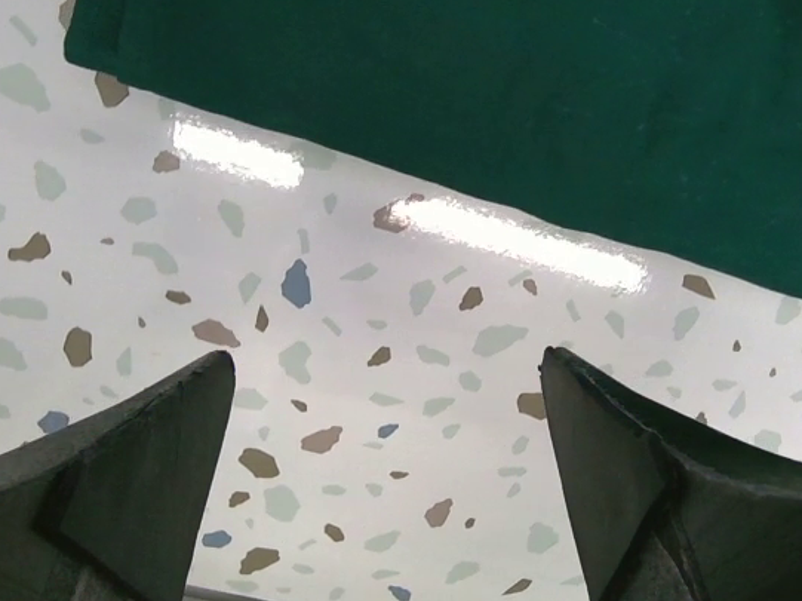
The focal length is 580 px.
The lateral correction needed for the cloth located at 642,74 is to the right.
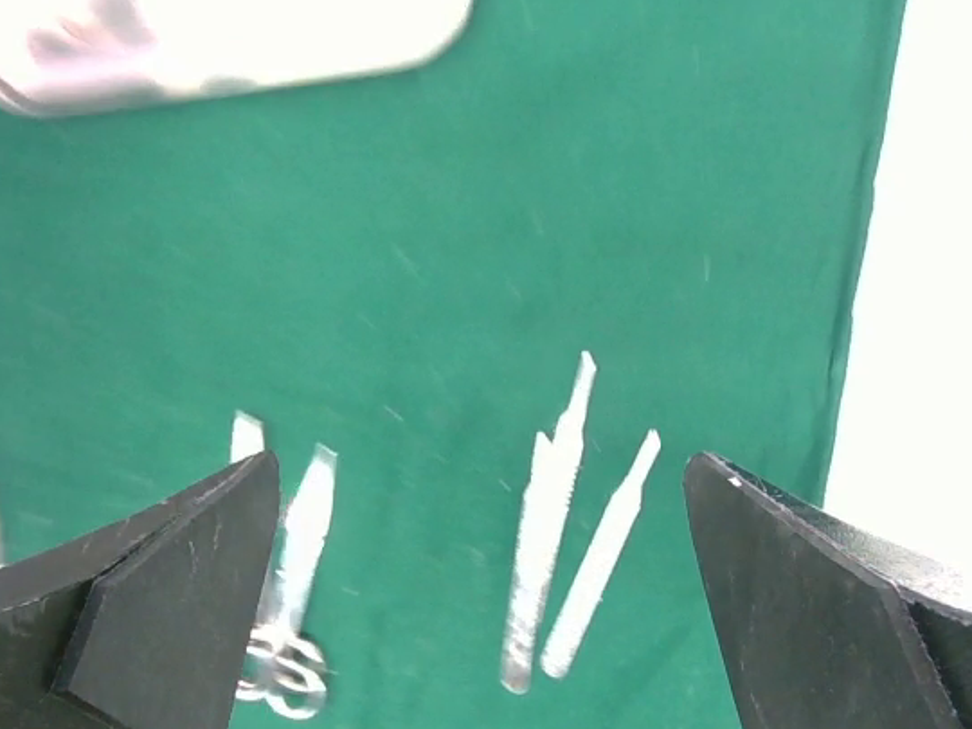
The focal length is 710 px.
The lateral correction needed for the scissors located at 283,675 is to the left.
